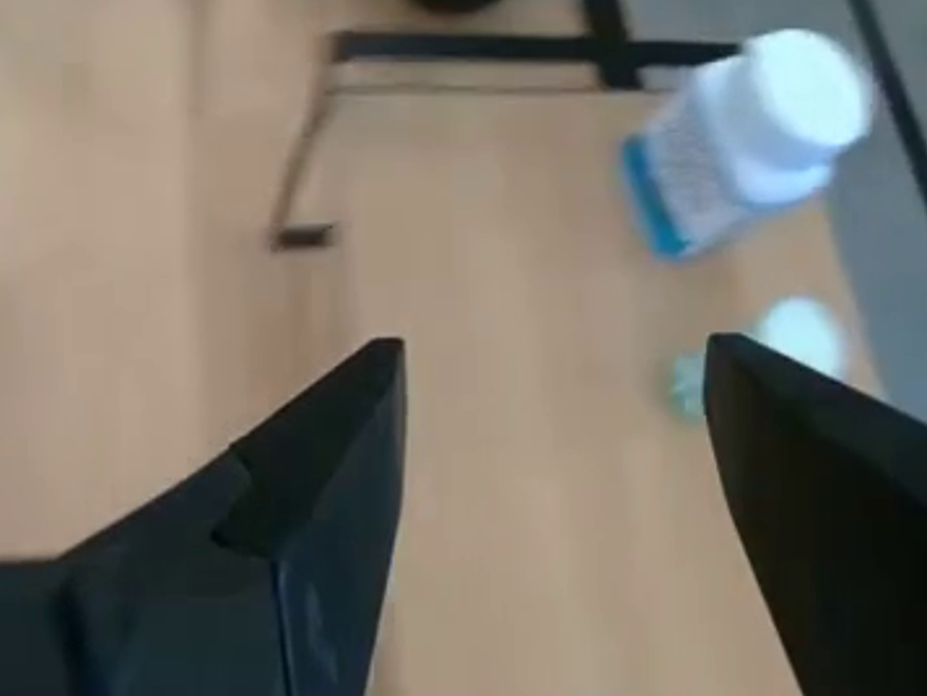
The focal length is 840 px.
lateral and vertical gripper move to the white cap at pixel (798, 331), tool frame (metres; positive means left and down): (-0.079, 0.052)
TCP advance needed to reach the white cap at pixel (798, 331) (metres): 0.113
